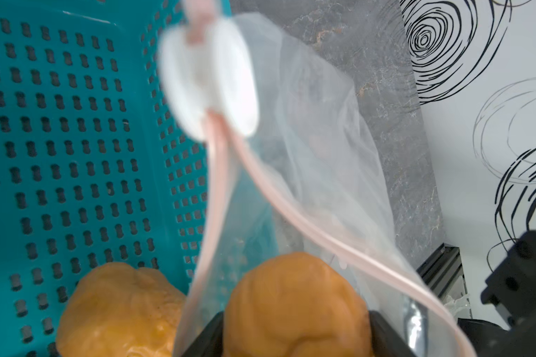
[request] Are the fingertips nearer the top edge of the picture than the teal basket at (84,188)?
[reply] no
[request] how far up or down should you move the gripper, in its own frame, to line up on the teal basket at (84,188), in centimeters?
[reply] 1.4 cm up
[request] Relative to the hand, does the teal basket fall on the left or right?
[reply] left
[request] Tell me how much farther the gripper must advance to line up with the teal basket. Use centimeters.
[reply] 8.8 cm
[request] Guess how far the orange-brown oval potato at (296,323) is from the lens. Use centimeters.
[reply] 7.4 cm
